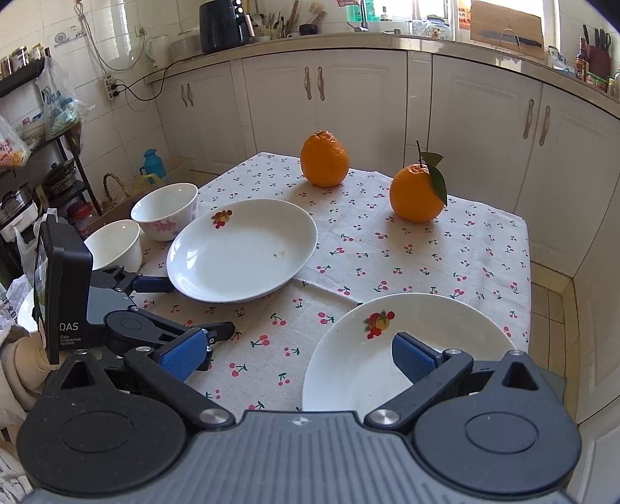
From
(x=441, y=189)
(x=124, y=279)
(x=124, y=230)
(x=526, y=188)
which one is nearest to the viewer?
(x=124, y=279)

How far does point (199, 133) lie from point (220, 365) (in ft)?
5.42

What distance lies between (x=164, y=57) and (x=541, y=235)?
2209mm

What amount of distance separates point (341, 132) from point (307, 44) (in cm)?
39.8

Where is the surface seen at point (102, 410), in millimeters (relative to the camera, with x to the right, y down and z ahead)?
(-46, 33, 49)

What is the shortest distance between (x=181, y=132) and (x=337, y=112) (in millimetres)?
1126

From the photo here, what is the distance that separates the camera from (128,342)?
174 mm

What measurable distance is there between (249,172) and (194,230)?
0.759ft

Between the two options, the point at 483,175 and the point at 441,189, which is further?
the point at 483,175

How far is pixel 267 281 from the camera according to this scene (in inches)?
12.83

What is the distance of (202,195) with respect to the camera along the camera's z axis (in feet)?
1.65

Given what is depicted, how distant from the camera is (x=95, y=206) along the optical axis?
1226 millimetres

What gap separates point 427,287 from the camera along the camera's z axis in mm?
302

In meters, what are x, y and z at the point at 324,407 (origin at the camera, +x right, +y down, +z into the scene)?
(0.018, 0.105, 0.198)

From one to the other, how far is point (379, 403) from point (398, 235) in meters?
0.23

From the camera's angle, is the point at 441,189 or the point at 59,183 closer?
the point at 441,189

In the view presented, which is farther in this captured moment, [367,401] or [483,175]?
[483,175]

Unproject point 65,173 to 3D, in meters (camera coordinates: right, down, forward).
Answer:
(-1.243, -0.495, 1.090)

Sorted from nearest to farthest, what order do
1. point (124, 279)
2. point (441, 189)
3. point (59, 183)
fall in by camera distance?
point (124, 279), point (441, 189), point (59, 183)

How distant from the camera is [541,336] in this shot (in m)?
0.76

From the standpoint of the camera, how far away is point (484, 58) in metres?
0.56

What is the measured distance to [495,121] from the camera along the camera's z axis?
704 mm

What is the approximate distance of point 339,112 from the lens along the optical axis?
3.357 ft
